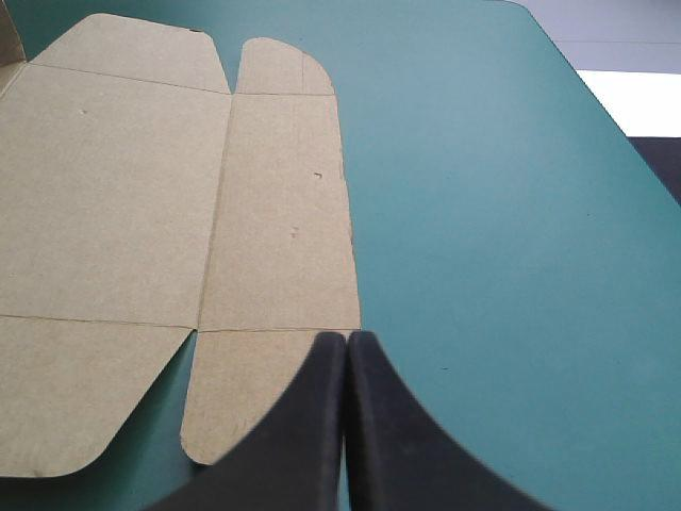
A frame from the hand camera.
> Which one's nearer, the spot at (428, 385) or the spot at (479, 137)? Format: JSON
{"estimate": "spot at (428, 385)"}
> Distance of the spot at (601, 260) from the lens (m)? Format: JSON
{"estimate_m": 0.371}
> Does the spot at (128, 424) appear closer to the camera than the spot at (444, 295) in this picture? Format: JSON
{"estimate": true}
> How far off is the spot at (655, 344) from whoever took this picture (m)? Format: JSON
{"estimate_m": 0.323}
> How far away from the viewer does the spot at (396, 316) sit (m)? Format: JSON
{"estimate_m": 0.327}
